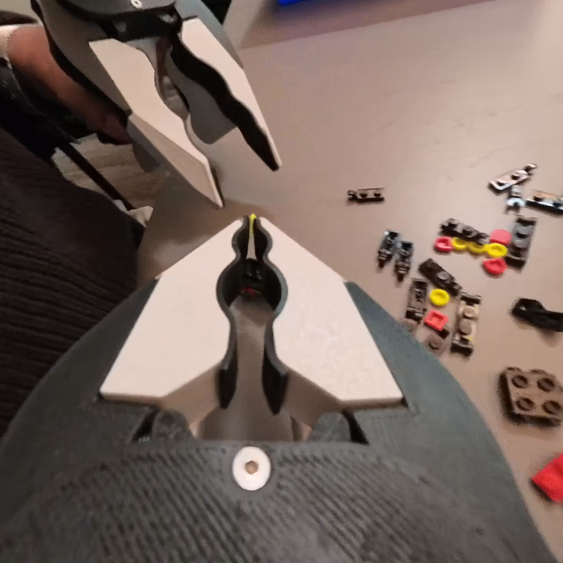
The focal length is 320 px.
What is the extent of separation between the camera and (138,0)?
150 millimetres

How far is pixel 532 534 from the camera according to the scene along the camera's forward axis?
0.179 ft

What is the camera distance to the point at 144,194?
1.352 metres

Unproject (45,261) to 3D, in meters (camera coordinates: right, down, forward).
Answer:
(-0.129, -0.011, 0.160)

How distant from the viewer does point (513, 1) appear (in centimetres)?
25.3

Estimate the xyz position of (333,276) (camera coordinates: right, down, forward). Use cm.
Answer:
(1.5, -0.2, 9.9)

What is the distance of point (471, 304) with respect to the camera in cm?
16.1

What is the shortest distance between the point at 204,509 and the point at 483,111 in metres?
0.262

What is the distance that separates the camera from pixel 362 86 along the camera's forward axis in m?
0.254

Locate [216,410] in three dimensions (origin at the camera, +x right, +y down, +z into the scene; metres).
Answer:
(-0.035, 0.065, 0.169)

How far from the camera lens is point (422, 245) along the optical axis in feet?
0.598

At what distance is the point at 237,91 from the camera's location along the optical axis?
178 millimetres

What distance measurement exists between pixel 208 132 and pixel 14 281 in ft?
0.493

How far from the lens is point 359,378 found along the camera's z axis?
0.072m

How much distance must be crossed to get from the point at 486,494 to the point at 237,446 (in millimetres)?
40
